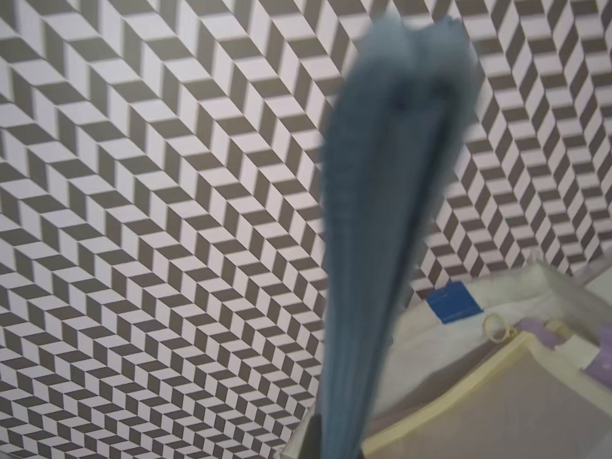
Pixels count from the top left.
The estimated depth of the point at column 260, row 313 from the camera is 15.8 in.
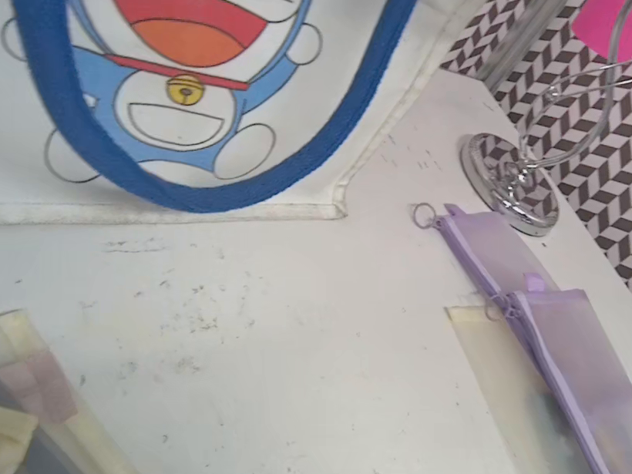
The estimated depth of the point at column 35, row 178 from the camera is 12.0 in.
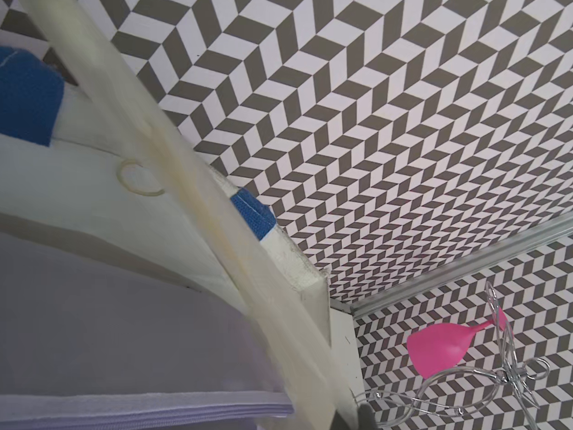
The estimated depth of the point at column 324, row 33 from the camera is 11.1 in.
